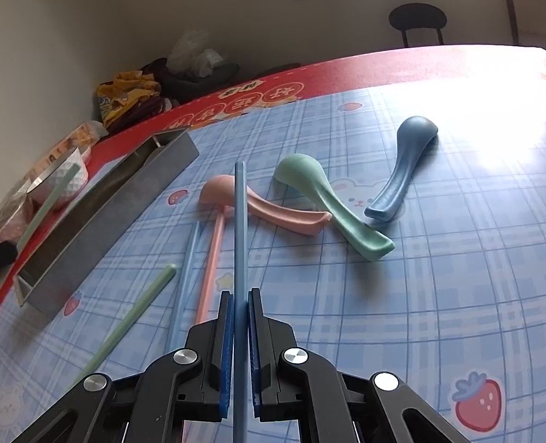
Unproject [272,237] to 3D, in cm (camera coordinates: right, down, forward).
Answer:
(-0.1, 1.1, 20.1)

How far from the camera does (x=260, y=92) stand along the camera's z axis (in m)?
0.472

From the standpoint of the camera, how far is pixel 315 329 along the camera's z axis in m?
0.140

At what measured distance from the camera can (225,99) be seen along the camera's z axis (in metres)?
0.515

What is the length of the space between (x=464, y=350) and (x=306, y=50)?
126.7 cm

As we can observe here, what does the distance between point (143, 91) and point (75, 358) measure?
0.971 meters

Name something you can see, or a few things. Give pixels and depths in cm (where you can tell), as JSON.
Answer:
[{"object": "pink chopstick", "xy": [210, 268], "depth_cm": 19.1}, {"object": "blue chopstick", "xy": [240, 222]}]

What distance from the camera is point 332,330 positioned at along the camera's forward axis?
136 millimetres

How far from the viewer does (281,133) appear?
0.316m

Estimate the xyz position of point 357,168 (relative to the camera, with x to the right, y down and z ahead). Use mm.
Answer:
(69, -43, 225)

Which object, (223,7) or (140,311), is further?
(223,7)

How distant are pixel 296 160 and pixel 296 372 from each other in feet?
0.586

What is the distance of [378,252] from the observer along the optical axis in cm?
14.2

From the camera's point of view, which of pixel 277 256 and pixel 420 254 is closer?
pixel 420 254

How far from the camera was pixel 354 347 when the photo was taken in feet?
0.413

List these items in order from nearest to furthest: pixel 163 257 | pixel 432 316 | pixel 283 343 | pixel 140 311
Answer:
pixel 283 343 → pixel 432 316 → pixel 140 311 → pixel 163 257

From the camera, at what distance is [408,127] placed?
216 mm

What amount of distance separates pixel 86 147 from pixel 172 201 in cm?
52.3
